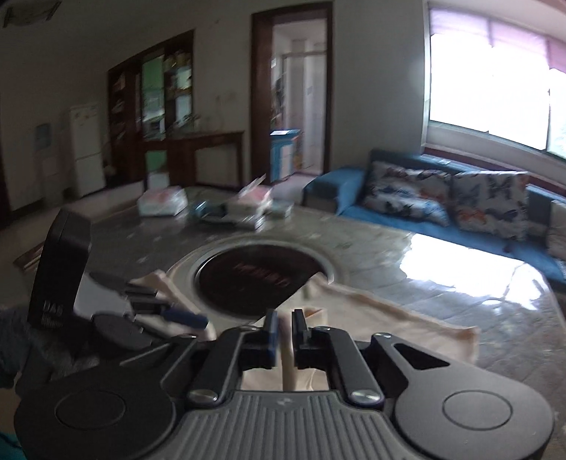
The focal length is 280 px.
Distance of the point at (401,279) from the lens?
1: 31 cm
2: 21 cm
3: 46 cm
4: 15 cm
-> 3
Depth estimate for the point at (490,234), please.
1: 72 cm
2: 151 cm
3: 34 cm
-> 2
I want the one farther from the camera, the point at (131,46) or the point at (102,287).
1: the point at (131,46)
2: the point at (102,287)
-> 1
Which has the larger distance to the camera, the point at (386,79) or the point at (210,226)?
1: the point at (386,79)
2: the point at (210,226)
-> 1
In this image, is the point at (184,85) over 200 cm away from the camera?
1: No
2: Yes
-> 2
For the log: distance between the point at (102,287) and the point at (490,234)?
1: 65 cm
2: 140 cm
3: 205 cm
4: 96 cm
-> 3
